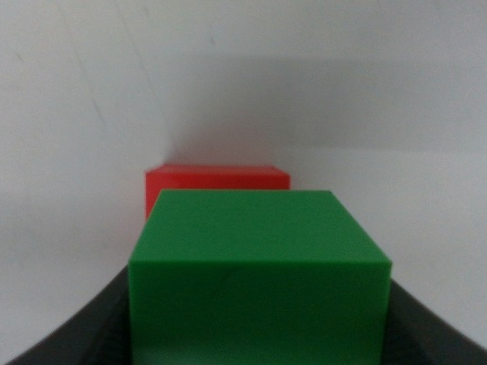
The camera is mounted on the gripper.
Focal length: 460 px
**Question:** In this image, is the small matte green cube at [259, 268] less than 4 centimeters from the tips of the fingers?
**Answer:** yes

